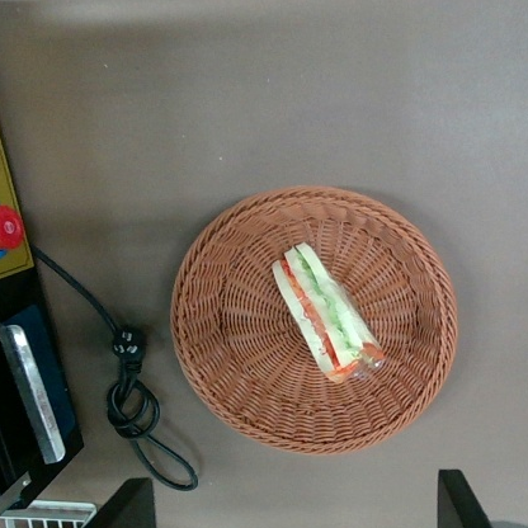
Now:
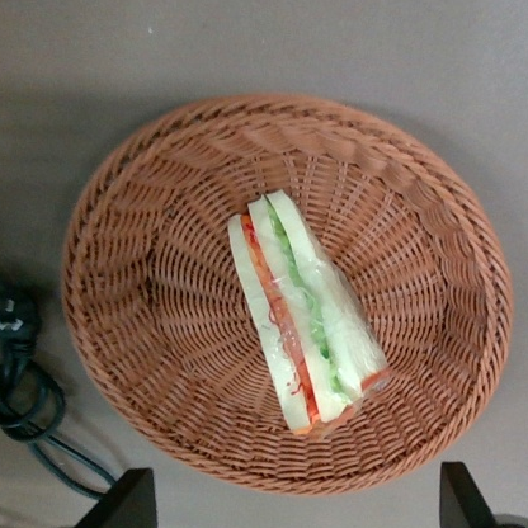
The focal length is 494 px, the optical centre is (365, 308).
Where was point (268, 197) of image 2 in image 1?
[296, 247]
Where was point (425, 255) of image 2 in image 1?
[398, 275]
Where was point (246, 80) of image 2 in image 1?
[278, 180]
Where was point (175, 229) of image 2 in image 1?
[237, 274]
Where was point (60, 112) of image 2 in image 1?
[165, 210]
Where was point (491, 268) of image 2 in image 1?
[437, 275]
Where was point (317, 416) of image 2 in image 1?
[338, 366]
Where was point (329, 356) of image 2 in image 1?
[342, 330]
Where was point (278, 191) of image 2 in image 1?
[302, 243]
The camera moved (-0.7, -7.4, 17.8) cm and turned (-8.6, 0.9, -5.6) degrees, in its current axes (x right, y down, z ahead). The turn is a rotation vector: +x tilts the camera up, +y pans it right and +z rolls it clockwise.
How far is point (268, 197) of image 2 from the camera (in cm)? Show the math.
Match in image 1: (296, 247)
Lens distortion: small
Corrected for the turn = (296, 247) rotated by (8.6, -0.9, 5.6) degrees = (296, 162)
Parallax in y = 162 - 197 = -35 px
Pixels from centre = 162 - 308 = -146 px
Depth = (focal length * move down - pixels from centre * move ahead) / parallax = (494 * (-7.4) - (-146) * 17.8) / (-35) = (-3655.6 - (-2598.8)) / (-35) = -1056.8 / (-35) = 30.2 cm
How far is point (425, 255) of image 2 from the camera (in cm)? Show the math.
Match in image 1: (398, 275)
Lens distortion: small
Corrected for the turn = (398, 275) rotated by (8.6, -0.9, 5.6) degrees = (398, 202)
Parallax in y = 202 - 255 = -53 px
Pixels from centre = 202 - 308 = -106 px
Depth = (focal length * move down - pixels from centre * move ahead) / parallax = (494 * (-7.4) - (-106) * 17.8) / (-53) = (-3655.6 - (-1886.8)) / (-53) = -1768.8 / (-53) = 33.4 cm
